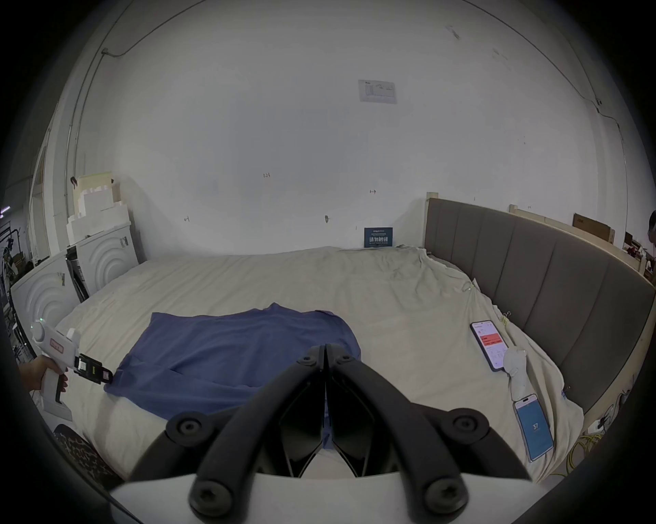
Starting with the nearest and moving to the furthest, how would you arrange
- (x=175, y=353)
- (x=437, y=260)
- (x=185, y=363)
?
(x=185, y=363) < (x=175, y=353) < (x=437, y=260)

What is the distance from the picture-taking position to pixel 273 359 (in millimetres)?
387

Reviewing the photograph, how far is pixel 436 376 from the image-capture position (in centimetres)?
31.5

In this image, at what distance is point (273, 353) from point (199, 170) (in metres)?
1.23

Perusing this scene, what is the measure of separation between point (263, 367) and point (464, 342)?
0.48 meters

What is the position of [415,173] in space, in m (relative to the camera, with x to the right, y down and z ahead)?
(0.517, -0.530, 0.998)

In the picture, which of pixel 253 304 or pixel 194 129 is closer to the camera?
pixel 253 304

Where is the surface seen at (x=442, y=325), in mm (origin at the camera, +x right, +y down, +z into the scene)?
(306, 168, 444)

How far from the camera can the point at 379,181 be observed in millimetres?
1027

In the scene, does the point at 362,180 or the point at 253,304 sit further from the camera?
the point at 362,180

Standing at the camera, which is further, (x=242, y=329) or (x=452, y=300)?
(x=452, y=300)

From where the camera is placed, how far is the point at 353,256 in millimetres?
980

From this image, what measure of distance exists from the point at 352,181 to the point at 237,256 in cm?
81.4

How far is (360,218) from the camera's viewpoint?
1.11 meters

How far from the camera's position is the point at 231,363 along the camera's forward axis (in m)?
0.37

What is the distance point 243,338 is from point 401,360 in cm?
38.6

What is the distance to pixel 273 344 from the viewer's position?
0.43 m

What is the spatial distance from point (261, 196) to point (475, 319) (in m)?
1.17

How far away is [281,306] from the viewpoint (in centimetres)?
54.5

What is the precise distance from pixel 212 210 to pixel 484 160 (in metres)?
1.86

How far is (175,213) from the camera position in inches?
42.88

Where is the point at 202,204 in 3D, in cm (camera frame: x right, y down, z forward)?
(-83.4, -38.4, 107.4)

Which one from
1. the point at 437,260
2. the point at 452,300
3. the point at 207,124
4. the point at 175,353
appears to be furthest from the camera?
the point at 207,124
